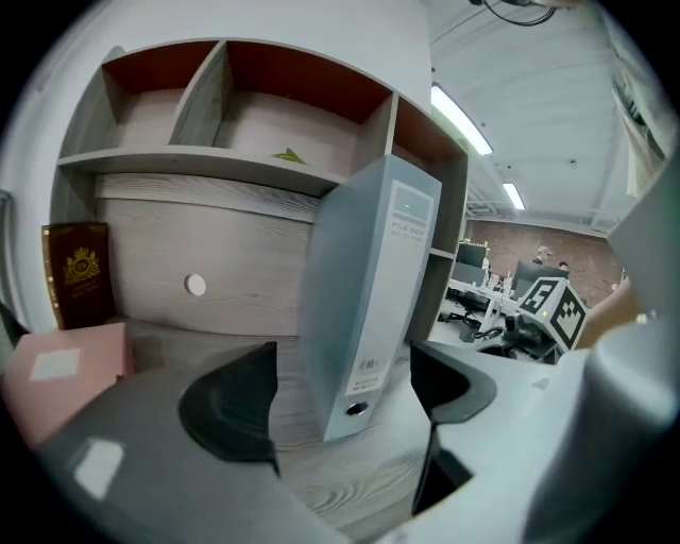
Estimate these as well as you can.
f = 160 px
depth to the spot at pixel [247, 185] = 247 mm
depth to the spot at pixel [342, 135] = 307 mm
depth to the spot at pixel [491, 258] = 3442 mm
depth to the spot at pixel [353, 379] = 130 mm
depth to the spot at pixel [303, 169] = 181 mm
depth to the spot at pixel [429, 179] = 108 mm
